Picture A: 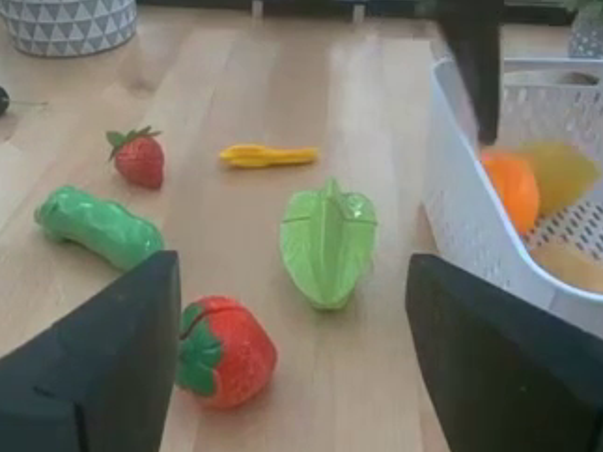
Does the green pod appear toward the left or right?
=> left
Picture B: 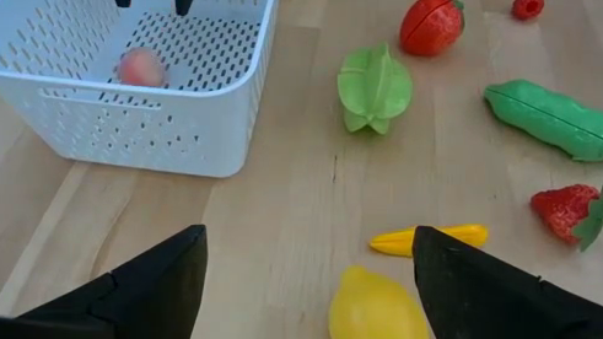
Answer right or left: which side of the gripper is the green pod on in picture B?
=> right
